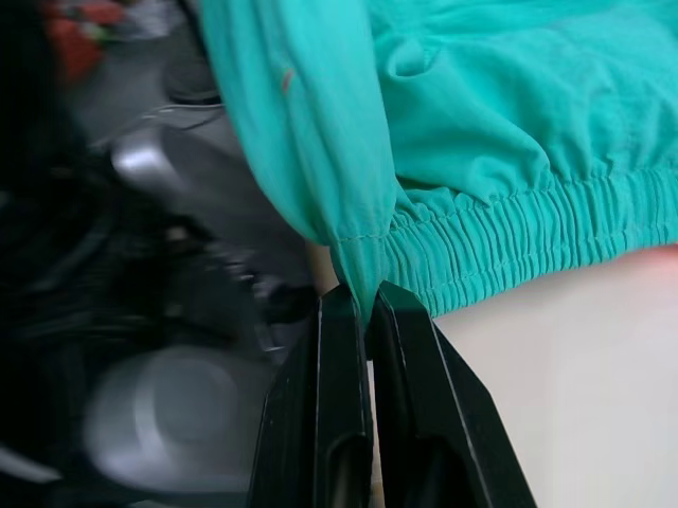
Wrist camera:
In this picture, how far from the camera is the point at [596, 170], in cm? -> 12.0
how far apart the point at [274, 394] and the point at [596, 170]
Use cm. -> 11.1
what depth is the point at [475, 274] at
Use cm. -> 11.4
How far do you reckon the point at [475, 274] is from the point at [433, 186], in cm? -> 2.7
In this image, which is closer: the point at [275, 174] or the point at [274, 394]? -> point at [274, 394]
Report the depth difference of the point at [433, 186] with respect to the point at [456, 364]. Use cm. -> 4.9
